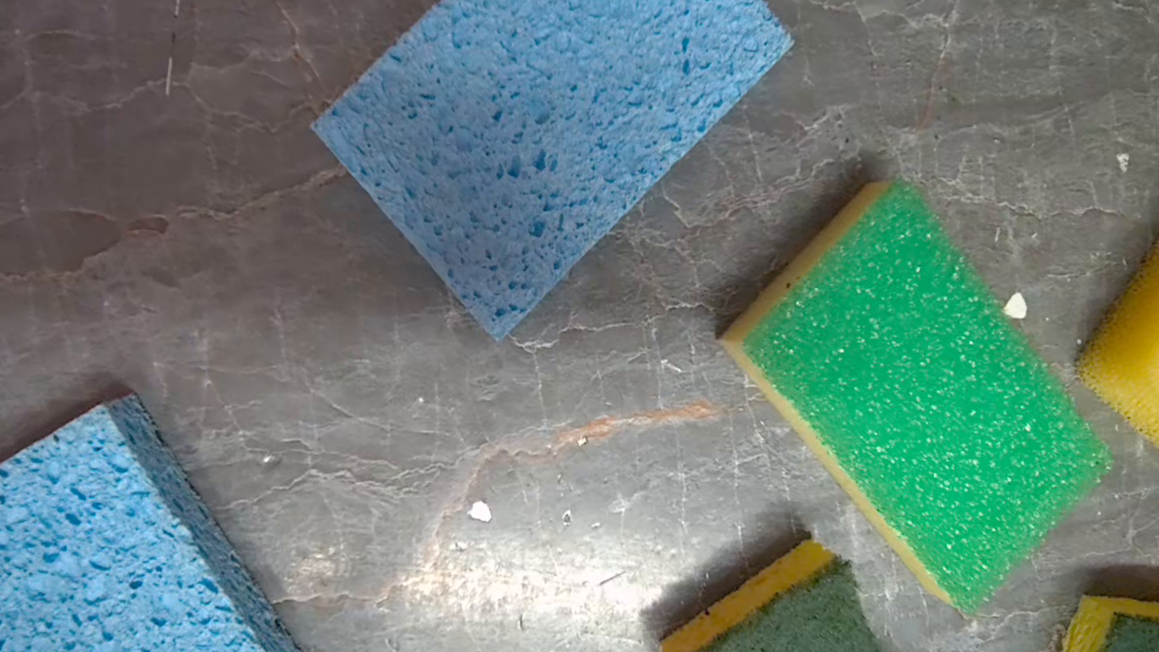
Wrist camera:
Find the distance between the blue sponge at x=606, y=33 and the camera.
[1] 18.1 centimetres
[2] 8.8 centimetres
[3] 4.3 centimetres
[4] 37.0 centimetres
[1]
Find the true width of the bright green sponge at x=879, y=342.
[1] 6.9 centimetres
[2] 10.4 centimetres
[1]
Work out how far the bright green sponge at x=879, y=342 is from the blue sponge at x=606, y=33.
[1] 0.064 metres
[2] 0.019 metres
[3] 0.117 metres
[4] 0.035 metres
[3]
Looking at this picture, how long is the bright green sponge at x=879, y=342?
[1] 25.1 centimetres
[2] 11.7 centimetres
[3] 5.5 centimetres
[2]
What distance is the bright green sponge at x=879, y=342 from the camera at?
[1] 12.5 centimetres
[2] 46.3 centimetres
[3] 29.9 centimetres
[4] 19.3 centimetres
[4]
